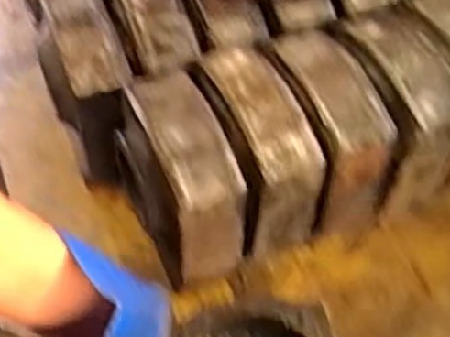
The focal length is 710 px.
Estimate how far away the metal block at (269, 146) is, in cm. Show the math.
Endpoints: (243, 47), (298, 241)
Actual span ~ 20.1 cm
Span in the image = sqrt((298 - 243)**2 + (241 - 47)**2) = 202 px
Depth = focal length * actual span / span in the image = 710 * 20.1 / 202 = 70.6 cm
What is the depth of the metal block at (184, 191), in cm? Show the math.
Endpoints: (153, 79), (218, 275)
Actual span ~ 19.8 cm
Span in the image = sqrt((218 - 153)**2 + (275 - 79)**2) = 206 px
Depth = focal length * actual span / span in the image = 710 * 19.8 / 206 = 68.2 cm
